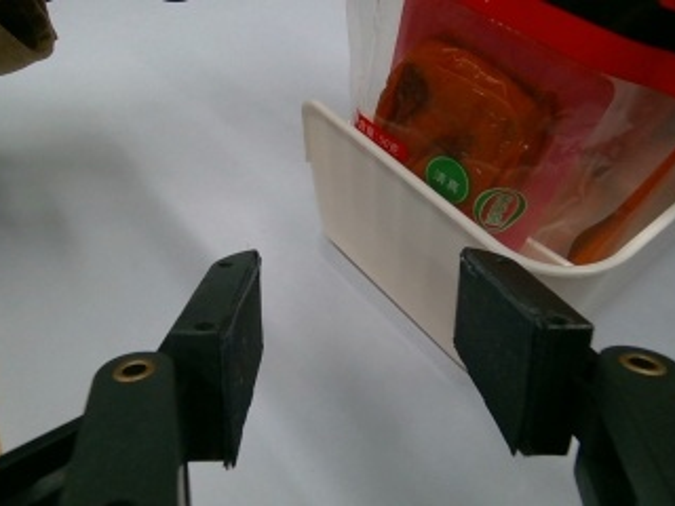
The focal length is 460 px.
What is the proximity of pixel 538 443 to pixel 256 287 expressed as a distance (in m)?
0.06

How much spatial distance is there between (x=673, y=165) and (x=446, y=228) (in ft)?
0.24

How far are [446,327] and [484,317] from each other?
0.10 meters

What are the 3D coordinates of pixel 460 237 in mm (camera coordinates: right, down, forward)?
(38, -5, 143)

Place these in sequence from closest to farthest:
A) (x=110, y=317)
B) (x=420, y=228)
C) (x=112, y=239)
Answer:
(x=420, y=228), (x=110, y=317), (x=112, y=239)

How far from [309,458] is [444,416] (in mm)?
57

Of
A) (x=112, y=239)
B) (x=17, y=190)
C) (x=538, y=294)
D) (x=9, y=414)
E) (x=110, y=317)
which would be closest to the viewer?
(x=538, y=294)

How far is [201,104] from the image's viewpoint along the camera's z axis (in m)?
0.35

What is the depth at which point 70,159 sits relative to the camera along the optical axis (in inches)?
12.47

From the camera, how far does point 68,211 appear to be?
28.1 cm

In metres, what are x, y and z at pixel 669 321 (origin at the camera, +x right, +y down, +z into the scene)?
(0.154, 0.032, 0.217)

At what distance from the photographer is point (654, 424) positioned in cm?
5.8

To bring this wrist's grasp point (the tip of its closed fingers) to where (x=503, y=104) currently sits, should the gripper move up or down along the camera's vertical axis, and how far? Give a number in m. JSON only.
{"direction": "up", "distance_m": 0.058}

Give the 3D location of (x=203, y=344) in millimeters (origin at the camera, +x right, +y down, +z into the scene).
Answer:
(-21, 14, 71)

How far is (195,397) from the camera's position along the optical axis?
0.237 ft

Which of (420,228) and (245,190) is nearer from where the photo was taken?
(420,228)

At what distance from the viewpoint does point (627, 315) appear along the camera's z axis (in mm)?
220

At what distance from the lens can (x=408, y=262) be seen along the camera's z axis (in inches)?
7.24

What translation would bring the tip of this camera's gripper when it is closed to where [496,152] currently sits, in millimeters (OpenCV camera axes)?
(52, -43, 55)

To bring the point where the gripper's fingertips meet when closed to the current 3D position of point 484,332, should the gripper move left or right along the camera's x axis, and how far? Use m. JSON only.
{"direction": "right", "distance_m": 0.024}

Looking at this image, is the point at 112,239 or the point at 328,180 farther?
the point at 112,239

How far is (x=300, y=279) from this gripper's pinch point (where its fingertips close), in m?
0.13

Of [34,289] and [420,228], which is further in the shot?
[34,289]

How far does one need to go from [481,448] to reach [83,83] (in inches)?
16.15

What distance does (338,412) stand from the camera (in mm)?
192

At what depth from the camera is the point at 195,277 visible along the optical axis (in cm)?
24.3

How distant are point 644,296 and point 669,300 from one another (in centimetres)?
1.1
